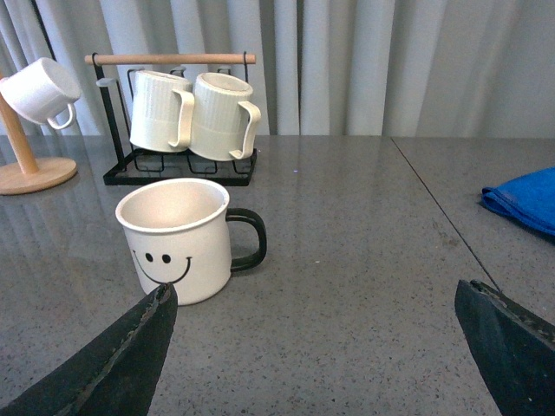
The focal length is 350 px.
- spatial distance the cup @ [170, 253] to the blue cloth @ [525, 198] (inches): 16.7
- the cup @ [170, 253] - width (inches): 4.4
